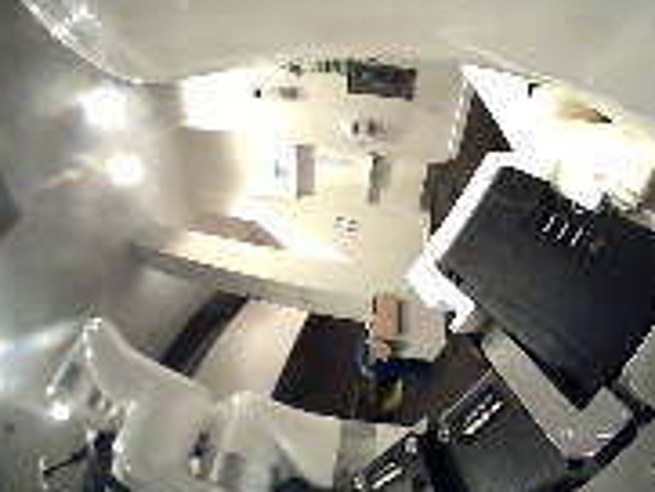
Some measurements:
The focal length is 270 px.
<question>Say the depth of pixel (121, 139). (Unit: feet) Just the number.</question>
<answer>9</answer>
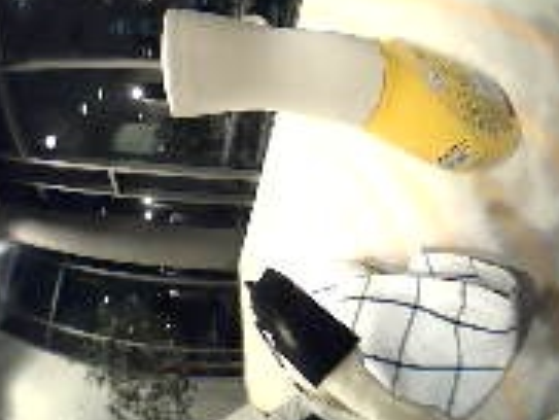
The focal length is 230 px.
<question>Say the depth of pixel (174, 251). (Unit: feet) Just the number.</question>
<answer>9</answer>
